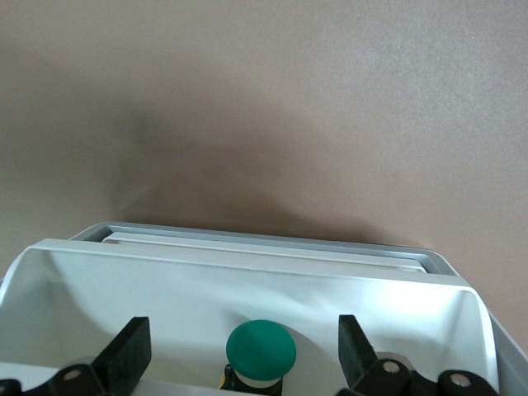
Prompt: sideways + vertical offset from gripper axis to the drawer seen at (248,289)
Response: 0 mm to the right, then 12 mm up

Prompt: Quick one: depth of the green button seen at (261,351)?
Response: ~167 mm

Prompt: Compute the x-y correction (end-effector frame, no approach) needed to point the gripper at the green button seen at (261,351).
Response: 8 mm to the right, then 17 mm down

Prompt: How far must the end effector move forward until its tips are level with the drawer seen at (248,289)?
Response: ~16 mm

